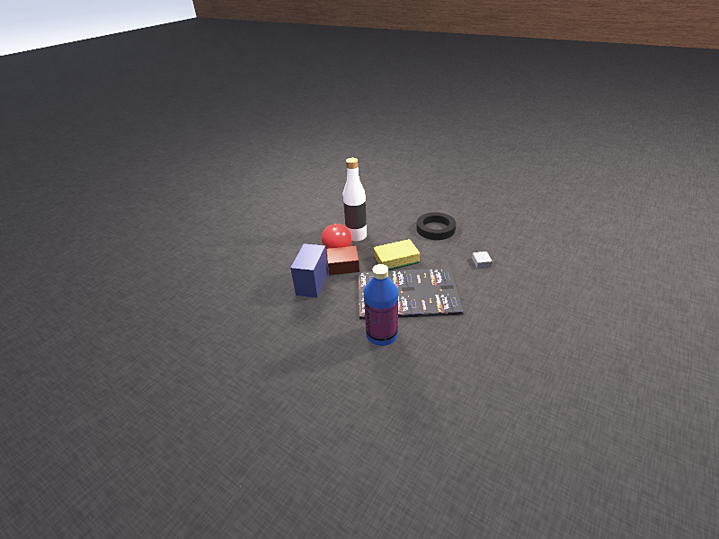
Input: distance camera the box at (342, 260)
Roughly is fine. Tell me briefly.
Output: The depth is 107 cm.
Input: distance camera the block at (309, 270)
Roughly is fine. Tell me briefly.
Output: The depth is 97 cm.
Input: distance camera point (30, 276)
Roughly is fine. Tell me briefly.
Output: The depth is 115 cm.
